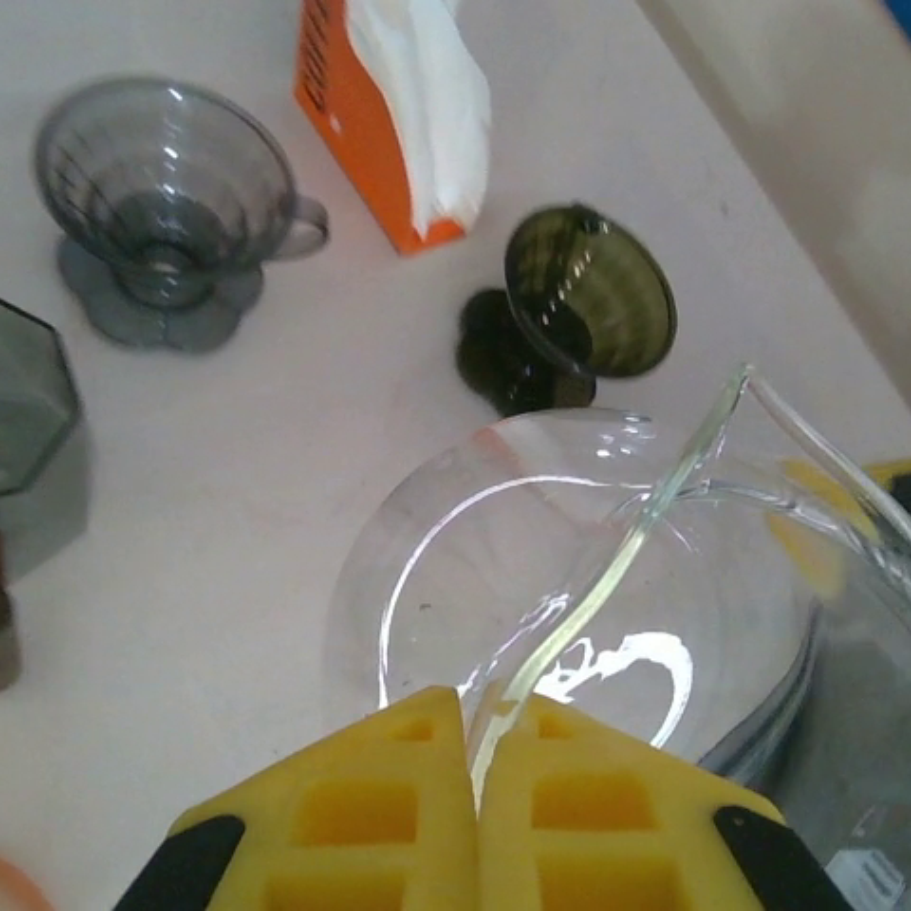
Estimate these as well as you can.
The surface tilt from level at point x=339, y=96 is 78°.
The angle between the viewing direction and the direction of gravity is 31°.
